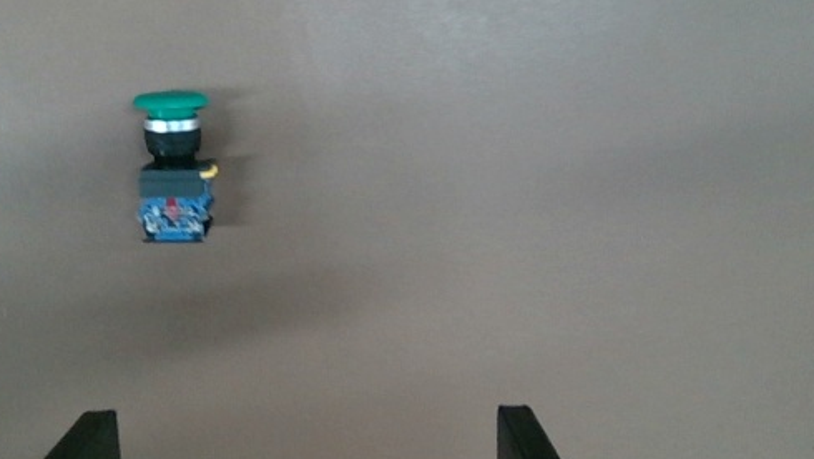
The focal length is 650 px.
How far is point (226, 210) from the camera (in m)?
0.367
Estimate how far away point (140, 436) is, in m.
0.389
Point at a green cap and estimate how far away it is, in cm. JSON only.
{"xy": [171, 107], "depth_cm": 32.9}
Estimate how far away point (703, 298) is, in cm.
38.3
